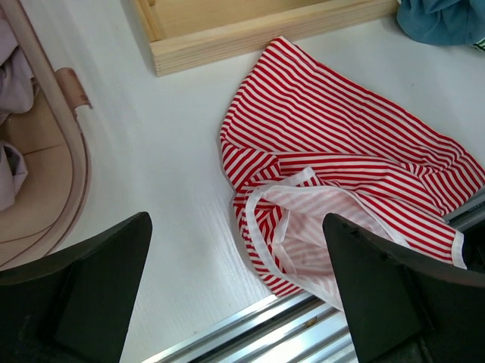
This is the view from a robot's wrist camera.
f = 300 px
L/R offset to the red-and-white striped garment located at (315, 145) from the tips? Round it. Don't use digits.
Answer:
ten centimetres right
From the tips of the fingers, how far forward along the approach axis is the red-and-white striped garment located at (315, 145)? Round it. Don't use digits.
Answer:
twenty-two centimetres
